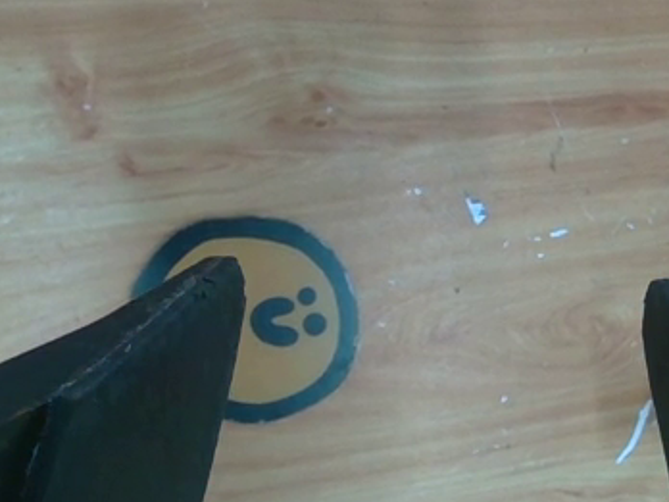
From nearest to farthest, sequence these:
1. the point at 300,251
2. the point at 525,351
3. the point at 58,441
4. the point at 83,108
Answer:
1. the point at 58,441
2. the point at 83,108
3. the point at 300,251
4. the point at 525,351

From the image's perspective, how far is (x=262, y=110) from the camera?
1.103ft

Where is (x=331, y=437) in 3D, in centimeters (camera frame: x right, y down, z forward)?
(0.0, 7.8, 35.9)

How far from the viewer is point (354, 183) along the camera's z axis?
1.141 ft

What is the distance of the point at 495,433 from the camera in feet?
1.23

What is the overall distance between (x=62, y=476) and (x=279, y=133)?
261 millimetres

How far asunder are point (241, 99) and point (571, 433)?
21.4 cm

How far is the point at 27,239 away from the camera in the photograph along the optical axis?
1.064ft

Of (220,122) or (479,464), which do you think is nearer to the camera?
(220,122)

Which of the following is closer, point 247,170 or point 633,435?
point 247,170

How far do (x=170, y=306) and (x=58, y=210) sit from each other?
221 mm

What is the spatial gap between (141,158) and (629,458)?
0.26 metres

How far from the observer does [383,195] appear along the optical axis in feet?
1.15

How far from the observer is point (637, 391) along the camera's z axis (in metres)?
0.39

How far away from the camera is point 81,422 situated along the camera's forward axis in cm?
9.0

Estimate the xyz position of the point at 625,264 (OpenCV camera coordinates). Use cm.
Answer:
(13.8, 0.7, 38.0)

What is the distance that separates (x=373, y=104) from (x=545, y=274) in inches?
4.34

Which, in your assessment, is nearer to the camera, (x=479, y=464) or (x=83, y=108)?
(x=83, y=108)

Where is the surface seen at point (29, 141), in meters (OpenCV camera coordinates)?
(-0.111, -0.041, 0.320)

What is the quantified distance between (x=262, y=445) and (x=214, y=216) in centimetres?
9.6

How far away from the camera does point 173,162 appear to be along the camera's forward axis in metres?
0.33

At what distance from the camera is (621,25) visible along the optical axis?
36.5 cm

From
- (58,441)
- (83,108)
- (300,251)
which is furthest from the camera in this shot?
(300,251)
